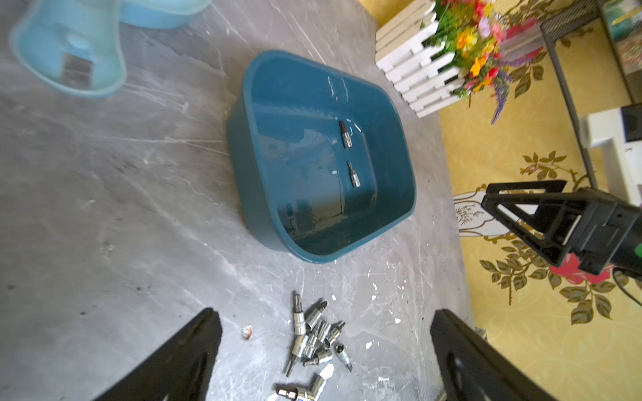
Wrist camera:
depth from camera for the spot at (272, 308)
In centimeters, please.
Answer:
20.8
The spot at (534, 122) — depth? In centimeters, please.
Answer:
60.8
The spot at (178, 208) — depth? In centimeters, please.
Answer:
16.9
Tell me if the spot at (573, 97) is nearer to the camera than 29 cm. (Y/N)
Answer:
N
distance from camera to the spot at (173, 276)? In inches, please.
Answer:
6.3
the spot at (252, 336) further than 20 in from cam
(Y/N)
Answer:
N
